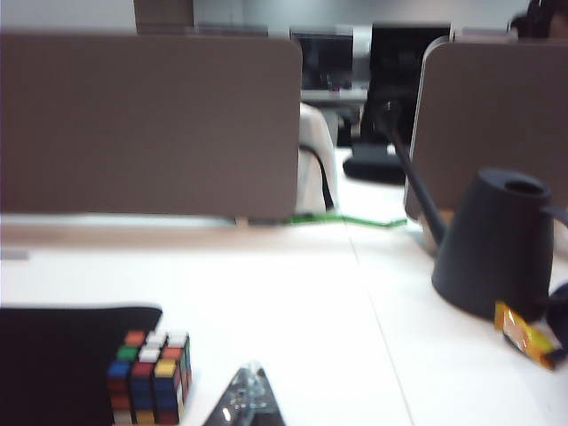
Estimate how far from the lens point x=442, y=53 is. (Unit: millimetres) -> The depth is 645 millimetres.
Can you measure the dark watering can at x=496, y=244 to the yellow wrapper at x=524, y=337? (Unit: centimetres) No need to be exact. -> It comes to 11 centimetres.
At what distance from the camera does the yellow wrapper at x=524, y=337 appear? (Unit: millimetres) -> I'd say 466 millimetres.
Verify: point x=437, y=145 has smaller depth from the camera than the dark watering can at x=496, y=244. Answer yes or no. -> No.
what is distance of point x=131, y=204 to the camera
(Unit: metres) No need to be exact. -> Its depth is about 0.74 metres.
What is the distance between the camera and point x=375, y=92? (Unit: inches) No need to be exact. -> Its depth is about 139 inches.
